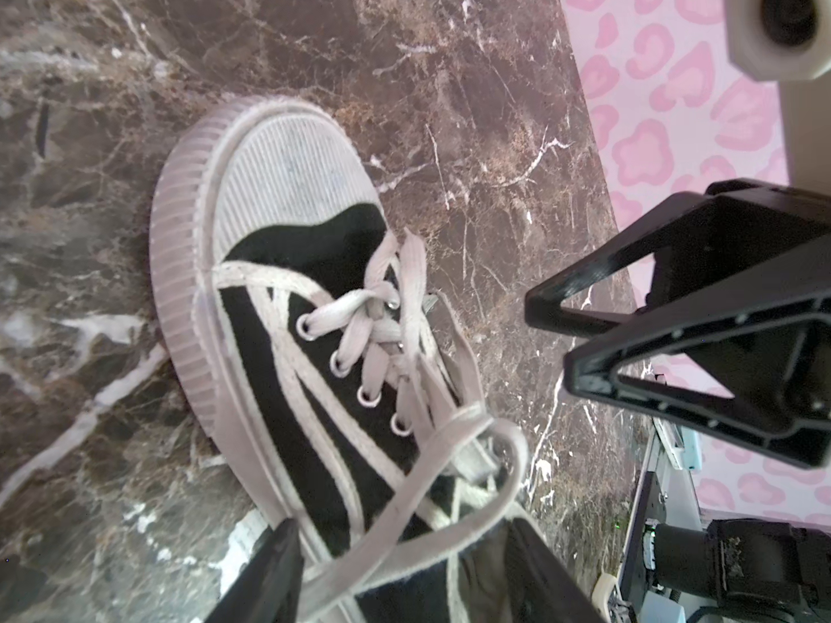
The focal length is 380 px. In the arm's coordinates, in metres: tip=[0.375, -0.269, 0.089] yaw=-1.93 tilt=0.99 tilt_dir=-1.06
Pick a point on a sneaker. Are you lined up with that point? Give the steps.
Sneaker: at (345, 419)
Where the gripper would land if it went straight down: (374, 535)
Error right in the image ≈ 0.006 m (measured in the arm's xy plane; from this camera angle, the point appears left of the landing spot)
Error up in the image ≈ 0.027 m
Image right, in the arm's axes = (cos(yaw), sin(yaw)) = (cos(-1.93), sin(-1.93)) = (-0.352, -0.936)
Image up, in the arm's axes = (-sin(yaw), cos(yaw)) = (0.936, -0.352)
Move = error right × image right + error up × image up = 0.006 × (-0.352, -0.936) + 0.027 × (0.936, -0.352) = (0.023, -0.015) m
Goal = tip + move = (0.375, -0.269) + (0.023, -0.015) = (0.398, -0.284) m
Length of the move = √(0.023² + (-0.015)²) = 0.027 m
Lined up (within 0.02 m)? 0.027 ≥ 0.02, so no
